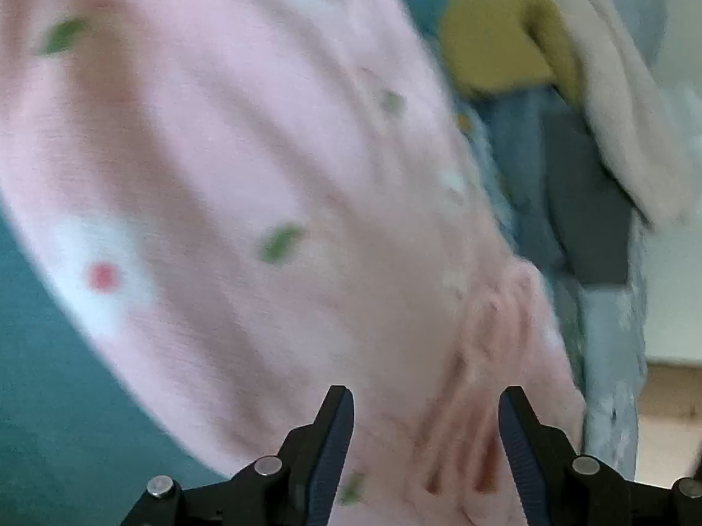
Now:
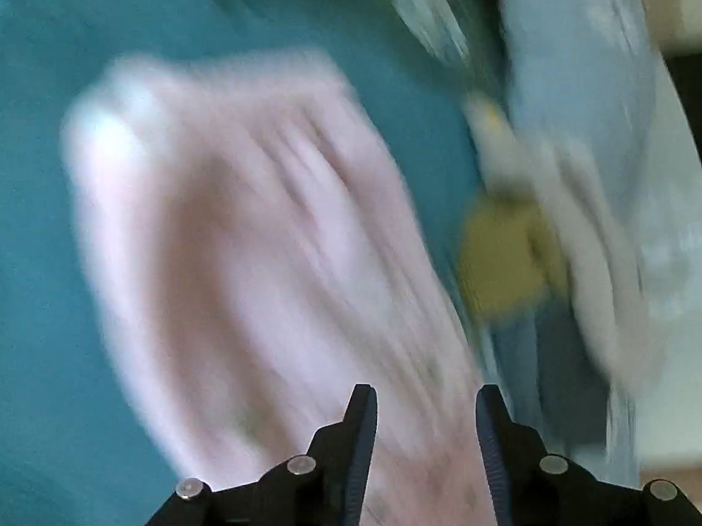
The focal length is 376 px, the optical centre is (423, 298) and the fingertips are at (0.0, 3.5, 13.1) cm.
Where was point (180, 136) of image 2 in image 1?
out of view
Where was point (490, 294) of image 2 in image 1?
[480, 69]
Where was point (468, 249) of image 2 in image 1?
[452, 16]
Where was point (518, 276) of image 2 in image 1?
[514, 51]
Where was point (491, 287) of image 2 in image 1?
[481, 60]
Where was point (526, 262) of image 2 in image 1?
[524, 38]
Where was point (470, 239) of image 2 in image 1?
[455, 8]
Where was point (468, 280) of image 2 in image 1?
[452, 50]
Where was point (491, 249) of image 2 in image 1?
[481, 17]
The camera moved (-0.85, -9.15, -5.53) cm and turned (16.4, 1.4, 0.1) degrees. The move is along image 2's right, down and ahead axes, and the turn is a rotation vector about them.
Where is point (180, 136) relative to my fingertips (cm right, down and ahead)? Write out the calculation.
In image 1: out of view, so can't triangulate
Depth ≈ 14.4 cm
Right of the camera ≈ -11.9 cm
Down from the camera ≈ -8.0 cm
From the fingertips = (right, down, depth) - fingertips = (-11.9, -8.0, 14.4) - (0.0, 3.5, 13.1) = (-11.9, -11.5, 1.3) cm
Between the fingers? no
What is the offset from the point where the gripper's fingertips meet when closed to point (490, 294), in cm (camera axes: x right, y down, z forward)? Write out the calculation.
In image 1: (480, 69)
Lens distortion: too large to triangulate
Depth ≈ 35.2 cm
Right of the camera = (x - centre x) * depth / focal length = (490 - 423) * 35.2 / 376 = 6.3 cm
Down from the camera = (y - centre y) * depth / focal length = (294 - 298) * 35.2 / 376 = -0.4 cm
From the fingertips = (right, down, depth) - fingertips = (6.3, -0.4, 35.2) - (0.0, 3.5, 13.1) = (6.3, -3.9, 22.1) cm
Between the fingers? no
